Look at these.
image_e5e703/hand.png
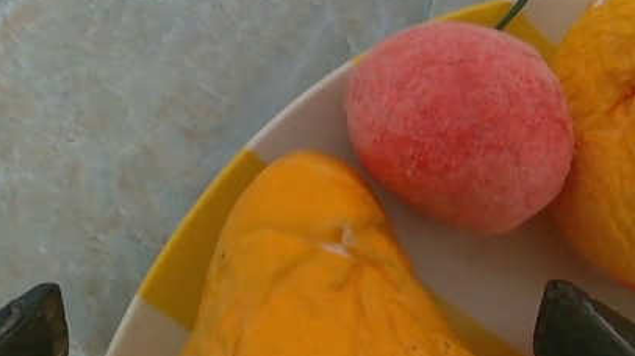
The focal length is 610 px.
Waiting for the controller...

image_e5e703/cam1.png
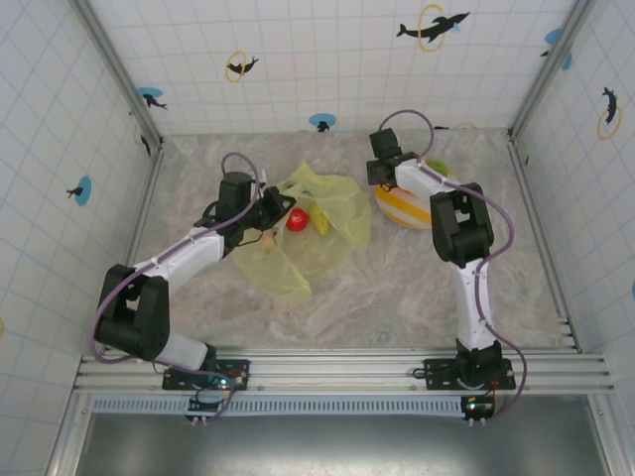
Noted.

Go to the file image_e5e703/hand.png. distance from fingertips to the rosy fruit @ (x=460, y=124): 0.04 m
